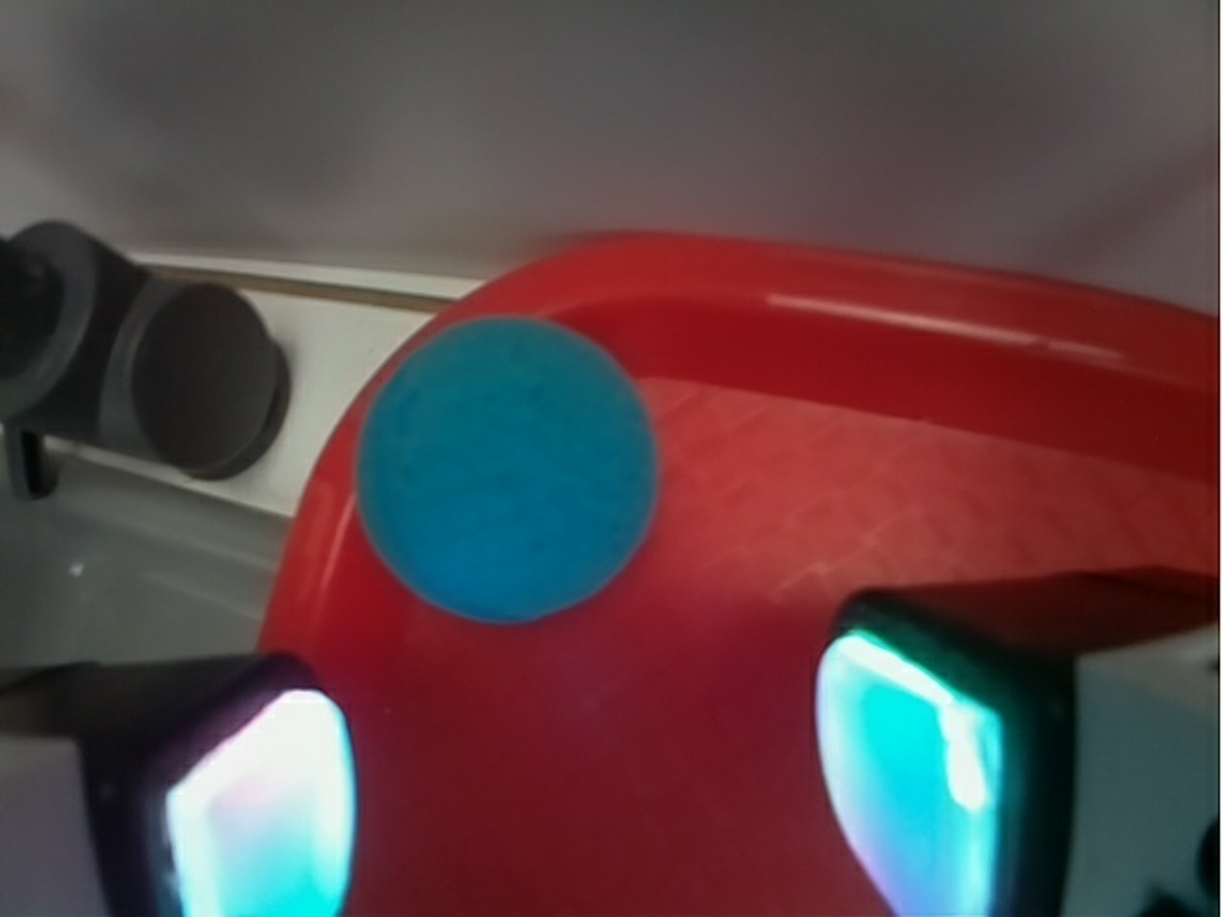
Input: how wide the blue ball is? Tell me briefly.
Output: Approximately 4.2 cm.
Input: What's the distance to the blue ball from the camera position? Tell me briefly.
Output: Depth: 8.5 cm.
